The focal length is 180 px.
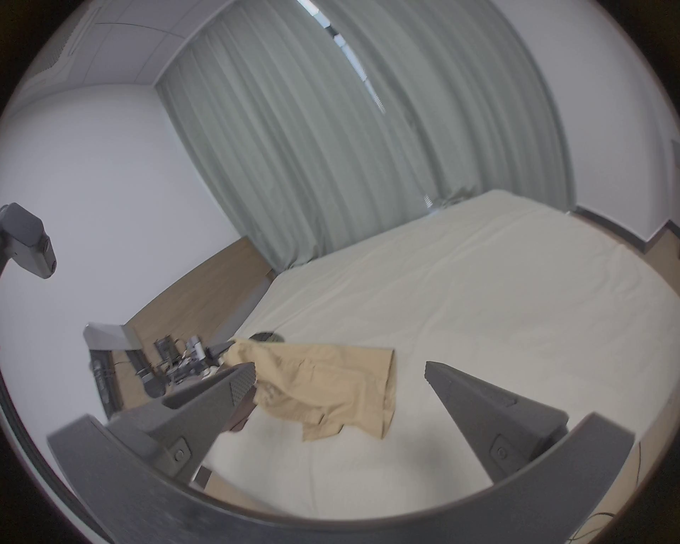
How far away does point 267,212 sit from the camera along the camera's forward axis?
143.4 cm

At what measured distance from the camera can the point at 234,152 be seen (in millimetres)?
1191

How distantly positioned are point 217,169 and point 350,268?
1.400 meters

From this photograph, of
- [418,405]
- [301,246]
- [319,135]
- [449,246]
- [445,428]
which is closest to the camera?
[445,428]

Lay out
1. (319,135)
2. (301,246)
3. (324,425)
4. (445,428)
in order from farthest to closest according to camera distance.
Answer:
1. (301,246)
2. (319,135)
3. (324,425)
4. (445,428)

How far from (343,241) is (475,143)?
1.220 metres

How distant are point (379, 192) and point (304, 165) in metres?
0.565

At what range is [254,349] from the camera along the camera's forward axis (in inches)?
16.79

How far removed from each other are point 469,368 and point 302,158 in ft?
4.662

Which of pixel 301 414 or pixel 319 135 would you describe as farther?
pixel 319 135

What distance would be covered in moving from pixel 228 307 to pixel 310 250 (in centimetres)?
77.5

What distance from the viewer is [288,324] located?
33.52 inches

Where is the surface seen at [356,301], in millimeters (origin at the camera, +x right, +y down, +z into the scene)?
(72, 117, 756)

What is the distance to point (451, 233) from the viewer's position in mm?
826

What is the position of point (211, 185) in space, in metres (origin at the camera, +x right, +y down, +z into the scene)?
(-1.108, -0.762, 1.306)

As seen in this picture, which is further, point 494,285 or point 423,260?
point 423,260

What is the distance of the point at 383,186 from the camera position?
1189 millimetres

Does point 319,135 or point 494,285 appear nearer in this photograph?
point 494,285

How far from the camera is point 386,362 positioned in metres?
0.428

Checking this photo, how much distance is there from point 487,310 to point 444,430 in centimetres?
31.7

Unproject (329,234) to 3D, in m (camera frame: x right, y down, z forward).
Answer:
(-0.079, -0.303, 1.441)

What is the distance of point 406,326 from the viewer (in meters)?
0.516

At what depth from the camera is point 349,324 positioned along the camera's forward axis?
656mm
